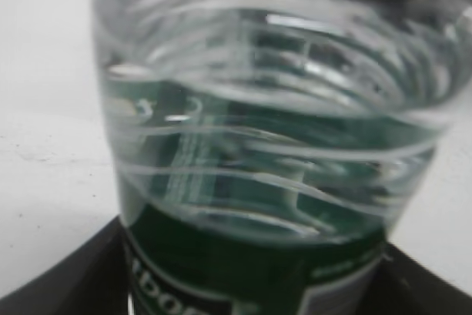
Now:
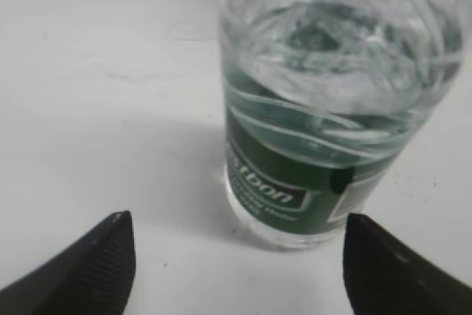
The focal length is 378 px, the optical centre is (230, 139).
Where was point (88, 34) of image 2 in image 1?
[5, 106]
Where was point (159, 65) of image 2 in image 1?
[80, 143]
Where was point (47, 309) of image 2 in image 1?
on the gripper
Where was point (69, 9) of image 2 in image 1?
out of view
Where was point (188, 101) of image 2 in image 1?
[105, 185]
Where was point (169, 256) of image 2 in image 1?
out of view
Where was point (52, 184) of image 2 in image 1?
out of view
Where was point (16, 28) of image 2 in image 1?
out of view
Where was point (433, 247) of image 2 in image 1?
out of view
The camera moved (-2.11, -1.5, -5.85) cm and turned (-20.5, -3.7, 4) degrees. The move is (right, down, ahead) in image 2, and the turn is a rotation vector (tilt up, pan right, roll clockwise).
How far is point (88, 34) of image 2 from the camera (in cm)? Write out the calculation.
In image 1: (5, 106)
Lens distortion: small
Corrected for the turn = (5, 106) rotated by (20.5, 3.7, -4) degrees = (11, -20)
Shift in x = 11 - 88 = -77 px
Pixels from centre = 11 - 230 = -219 px
Depth = (focal length × move right - pixels from centre × move ahead) / shift = (378 × (-2.11) - (-219) × (-5.85)) / (-77) = (-797.58 - 1281.15) / (-77) = -2078.73 / (-77) = 27.0 cm
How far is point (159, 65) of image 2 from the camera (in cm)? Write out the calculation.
In image 1: (80, 143)
Lens distortion: small
Corrected for the turn = (80, 143) rotated by (20.5, 3.7, -4) degrees = (96, 14)
Shift in x = 96 - 159 = -63 px
Pixels from centre = 96 - 230 = -134 px
Depth = (focal length × move right - pixels from centre × move ahead) / shift = (378 × (-2.11) - (-134) × (-5.85)) / (-63) = (-797.58 - 783.9) / (-63) = -1581.48 / (-63) = 25.1 cm
